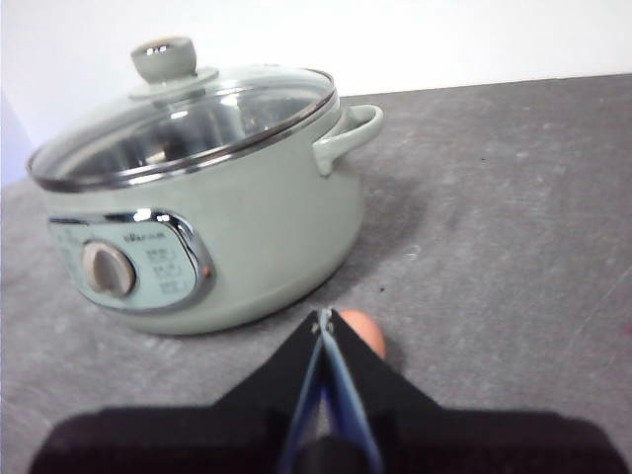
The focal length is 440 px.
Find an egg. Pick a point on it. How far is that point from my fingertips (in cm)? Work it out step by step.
Where the fingertips would meet: pixel (323, 321), depth ≈ 13.4 cm
Egg: pixel (358, 320), depth ≈ 26.7 cm
Forward = object depth - fingertip depth = 26.7 - 13.4 = 13.3 cm
Right of the fingertips ≈ 2.1 cm
Down from the fingertips ≈ 2.5 cm
Total distance = √(forward² + right² + down²) = √(13.3² + 2.1² + 2.5²) = 13.7 cm
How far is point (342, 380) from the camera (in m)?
0.096
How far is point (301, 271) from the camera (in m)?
0.314
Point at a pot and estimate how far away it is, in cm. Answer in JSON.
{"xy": [202, 201], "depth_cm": 26.7}
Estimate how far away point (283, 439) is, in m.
0.071
